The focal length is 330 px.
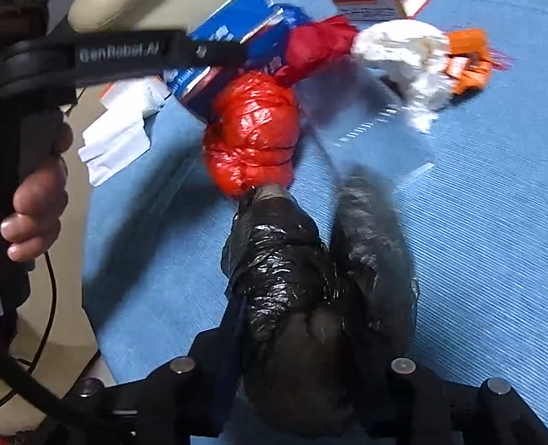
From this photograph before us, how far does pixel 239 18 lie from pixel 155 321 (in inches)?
7.81

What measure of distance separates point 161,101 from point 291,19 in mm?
250

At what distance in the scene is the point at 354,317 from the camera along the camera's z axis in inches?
3.87

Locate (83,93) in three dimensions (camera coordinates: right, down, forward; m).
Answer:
(-0.399, -0.263, 0.553)

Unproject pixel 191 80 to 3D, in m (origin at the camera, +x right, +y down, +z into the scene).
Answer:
(-0.051, -0.086, 0.180)

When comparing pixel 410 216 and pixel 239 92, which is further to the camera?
pixel 239 92

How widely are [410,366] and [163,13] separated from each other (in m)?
0.723

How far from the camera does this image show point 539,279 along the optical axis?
9.4 centimetres

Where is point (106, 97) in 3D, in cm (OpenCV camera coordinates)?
(-23.0, -16.9, 37.8)

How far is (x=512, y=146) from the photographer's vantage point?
123 mm

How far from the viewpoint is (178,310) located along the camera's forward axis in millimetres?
184

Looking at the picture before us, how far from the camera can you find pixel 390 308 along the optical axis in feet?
0.335

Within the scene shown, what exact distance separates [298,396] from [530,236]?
109 millimetres

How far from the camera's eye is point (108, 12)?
48.6cm

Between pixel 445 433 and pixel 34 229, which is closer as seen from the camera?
pixel 445 433

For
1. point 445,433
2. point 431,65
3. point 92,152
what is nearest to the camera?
point 445,433

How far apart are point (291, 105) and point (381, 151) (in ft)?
0.191

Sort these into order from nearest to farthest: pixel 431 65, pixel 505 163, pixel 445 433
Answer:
pixel 445 433 < pixel 505 163 < pixel 431 65

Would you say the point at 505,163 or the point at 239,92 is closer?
the point at 505,163

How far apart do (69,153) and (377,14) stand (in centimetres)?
65.3

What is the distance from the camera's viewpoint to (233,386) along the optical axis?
78 millimetres

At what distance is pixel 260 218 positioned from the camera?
0.122 meters

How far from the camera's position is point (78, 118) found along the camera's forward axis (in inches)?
22.61
